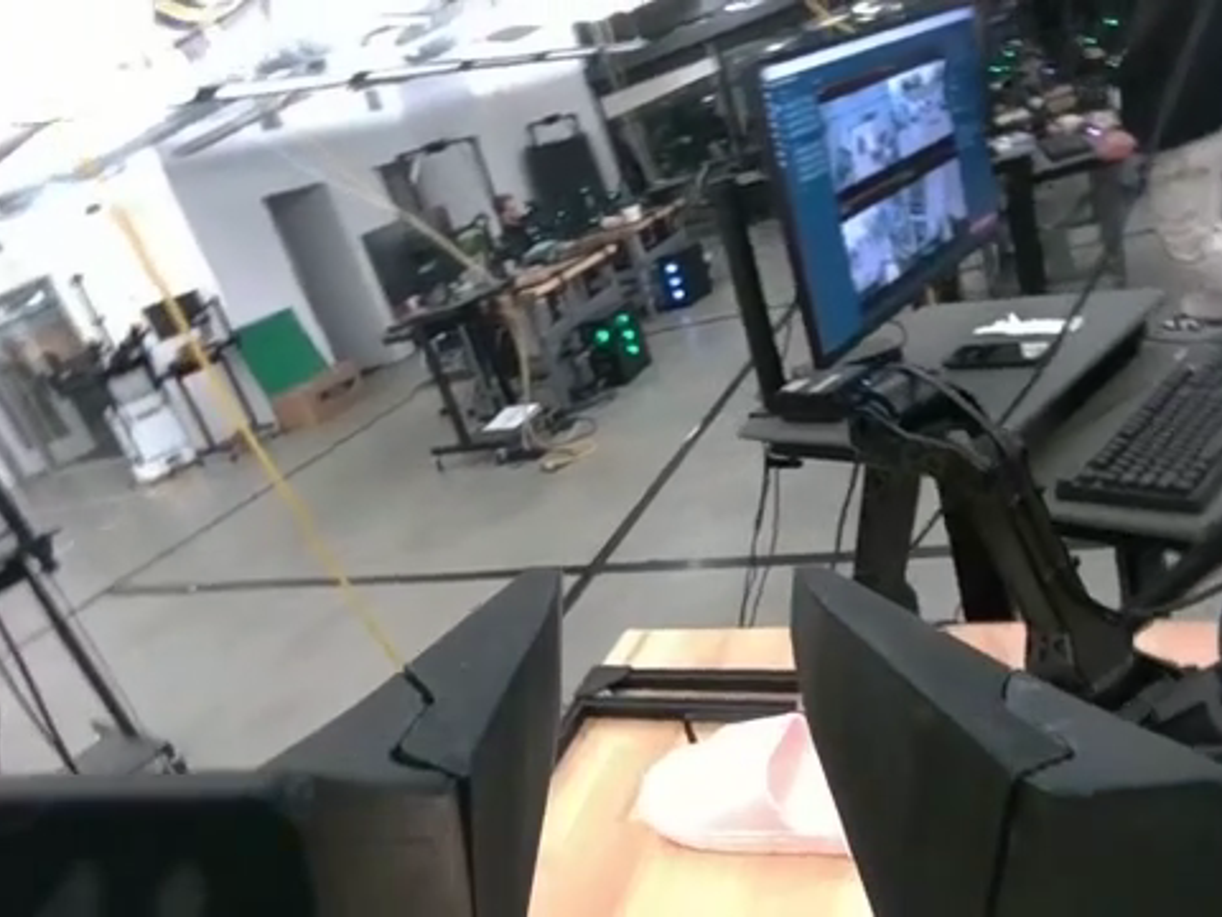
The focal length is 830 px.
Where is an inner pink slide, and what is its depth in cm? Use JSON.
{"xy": [737, 790], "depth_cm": 58.8}
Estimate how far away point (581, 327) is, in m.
5.09
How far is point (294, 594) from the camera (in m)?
4.00
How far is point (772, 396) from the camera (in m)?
1.38
